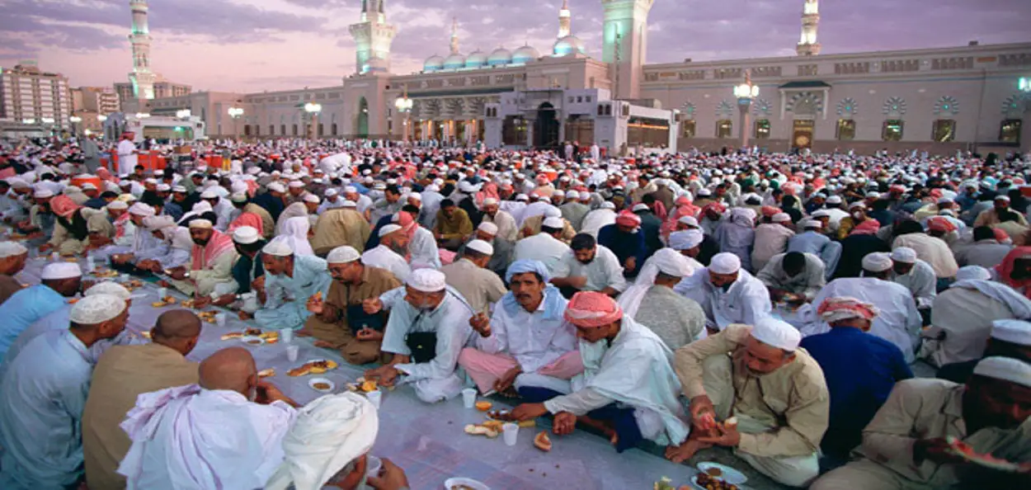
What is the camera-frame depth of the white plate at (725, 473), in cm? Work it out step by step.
Opposite edges: (697, 462), (745, 482)
True span across the line of sight ~ 23.7 cm
Apparent span = sqrt((745 - 697)**2 + (482 - 462)**2) = 52 px
Focal length ~ 600 px
Distance from the camera = focal length * true span / apparent span = 600 * 23.7 / 52 = 273.5 cm
